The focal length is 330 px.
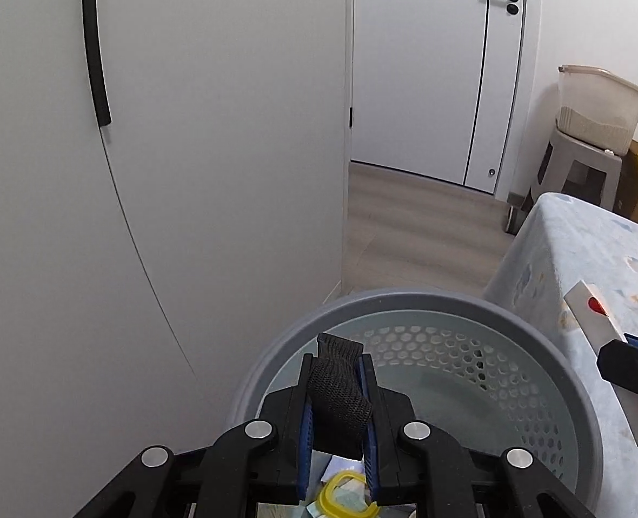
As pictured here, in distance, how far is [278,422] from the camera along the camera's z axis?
0.081m

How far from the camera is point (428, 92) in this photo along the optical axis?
1.343 metres

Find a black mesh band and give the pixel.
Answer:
(339, 397)

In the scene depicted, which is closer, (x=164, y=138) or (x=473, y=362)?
(x=473, y=362)

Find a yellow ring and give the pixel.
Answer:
(344, 503)

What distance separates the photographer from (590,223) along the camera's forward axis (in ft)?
1.370

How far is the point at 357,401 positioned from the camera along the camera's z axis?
0.088 meters

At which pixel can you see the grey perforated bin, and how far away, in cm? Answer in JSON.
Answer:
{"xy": [539, 348], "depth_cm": 21.9}

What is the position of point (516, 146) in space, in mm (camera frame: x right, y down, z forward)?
(878, -533, 1260)

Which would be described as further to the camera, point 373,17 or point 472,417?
point 373,17

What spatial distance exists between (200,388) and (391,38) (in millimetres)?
1554

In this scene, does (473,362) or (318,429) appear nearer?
(318,429)

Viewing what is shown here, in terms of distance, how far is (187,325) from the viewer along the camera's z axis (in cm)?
42.2

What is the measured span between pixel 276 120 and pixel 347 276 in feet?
2.072

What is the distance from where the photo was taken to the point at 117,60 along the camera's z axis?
8.65 inches

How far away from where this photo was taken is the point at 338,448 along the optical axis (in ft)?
0.301

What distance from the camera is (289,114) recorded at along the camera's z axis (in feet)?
1.595

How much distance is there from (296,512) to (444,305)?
27.9cm

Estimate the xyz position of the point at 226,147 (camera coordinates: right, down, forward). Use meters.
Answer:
(-0.117, -0.142, 0.395)

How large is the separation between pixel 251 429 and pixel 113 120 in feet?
0.975
